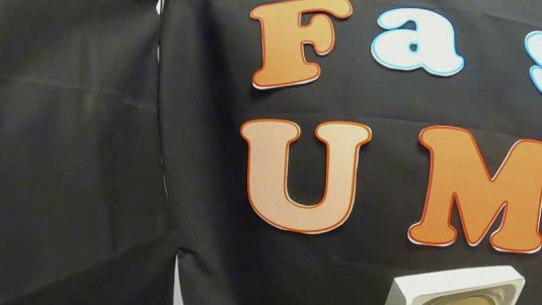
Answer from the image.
Checking: how far is the spot at 72,115 from my camera right now?
Options: 55 centimeters | 100 centimeters
55 centimeters
Can you measure the spot at 506,208 to the spot at 284,195?
Options: 95 centimeters | 53 centimeters | 29 centimeters
53 centimeters
The spot at 449,301 is how far from the spot at 459,107?
Options: 450 centimeters | 218 centimeters | 52 centimeters | 106 centimeters
52 centimeters
Measure how far the spot at 72,115 and the spot at 532,97 are from each other.
Options: 932 centimeters | 99 centimeters | 208 centimeters | 441 centimeters
99 centimeters
What distance separates the spot at 449,301 from the camera?
Options: 29 centimeters | 44 centimeters | 68 centimeters
29 centimeters
Distance of the spot at 284,195 from the lens?
Options: 76 centimeters | 35 centimeters
76 centimeters
Let me know the depth of the spot at 532,97.
Options: 30 centimeters | 57 centimeters | 16 centimeters | 8 centimeters
57 centimeters
Which is the more distant of the spot at 506,208 and the spot at 219,185?
Options: the spot at 506,208 | the spot at 219,185
the spot at 219,185
